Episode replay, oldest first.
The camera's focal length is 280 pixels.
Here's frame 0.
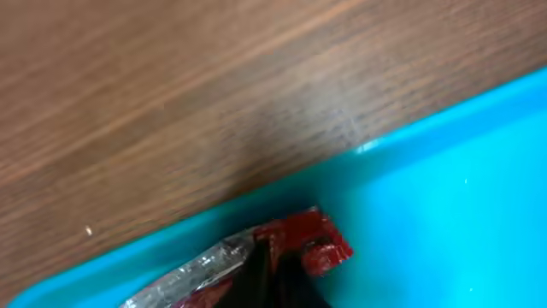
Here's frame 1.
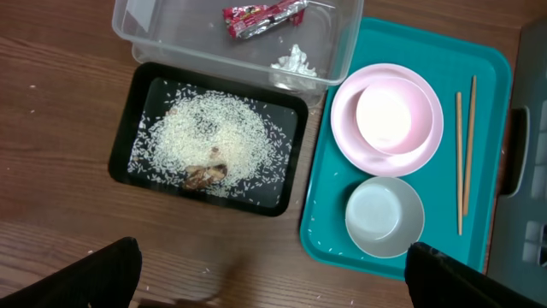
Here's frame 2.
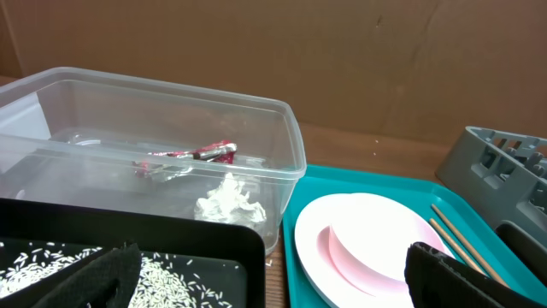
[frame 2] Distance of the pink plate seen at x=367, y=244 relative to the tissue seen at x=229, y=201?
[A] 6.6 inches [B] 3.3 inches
A
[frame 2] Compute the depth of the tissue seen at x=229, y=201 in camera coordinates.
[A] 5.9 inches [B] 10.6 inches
B
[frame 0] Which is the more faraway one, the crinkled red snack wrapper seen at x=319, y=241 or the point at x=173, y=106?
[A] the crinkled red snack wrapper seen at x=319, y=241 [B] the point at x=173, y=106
B
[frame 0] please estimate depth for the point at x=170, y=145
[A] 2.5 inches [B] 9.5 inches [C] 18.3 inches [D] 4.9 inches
D
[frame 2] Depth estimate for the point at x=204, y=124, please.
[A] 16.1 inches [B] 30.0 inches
A
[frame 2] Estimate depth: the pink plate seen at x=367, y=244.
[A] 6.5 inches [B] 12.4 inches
B
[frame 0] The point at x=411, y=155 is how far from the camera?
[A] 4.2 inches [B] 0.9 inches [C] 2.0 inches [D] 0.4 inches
A
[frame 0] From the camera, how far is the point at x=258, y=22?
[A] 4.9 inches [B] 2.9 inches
A
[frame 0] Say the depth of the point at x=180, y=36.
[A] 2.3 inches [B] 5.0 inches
B
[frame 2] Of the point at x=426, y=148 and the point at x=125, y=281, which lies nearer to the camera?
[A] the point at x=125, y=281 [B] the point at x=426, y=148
A
